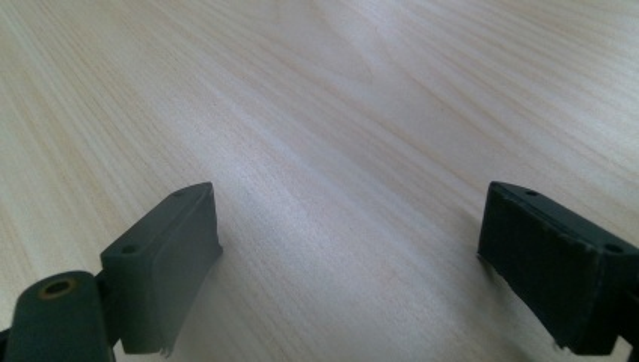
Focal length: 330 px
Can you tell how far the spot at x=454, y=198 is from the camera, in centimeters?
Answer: About 13.2 cm from the camera.
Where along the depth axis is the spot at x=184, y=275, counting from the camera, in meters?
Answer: 0.078 m.
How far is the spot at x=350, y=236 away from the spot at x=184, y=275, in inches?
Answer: 2.6 in
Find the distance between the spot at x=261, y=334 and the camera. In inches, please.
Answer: 4.4 in.
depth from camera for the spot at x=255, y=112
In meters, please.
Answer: The depth is 0.157 m.
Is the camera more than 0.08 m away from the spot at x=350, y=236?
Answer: Yes.
